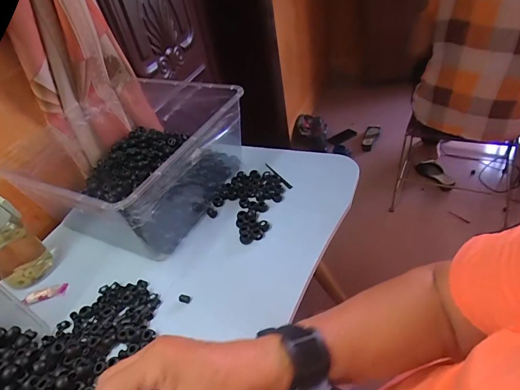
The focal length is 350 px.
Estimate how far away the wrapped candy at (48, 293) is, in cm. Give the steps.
Edge pixels: (22, 301), (67, 286)
Actual size ≈ 7.0 cm
Apparent size = √((67 - 22)² + (301 - 286)²) = 47 px
Depth = focal length × actual size / apparent size = 350 × 7.0 / 47 = 52.1 cm
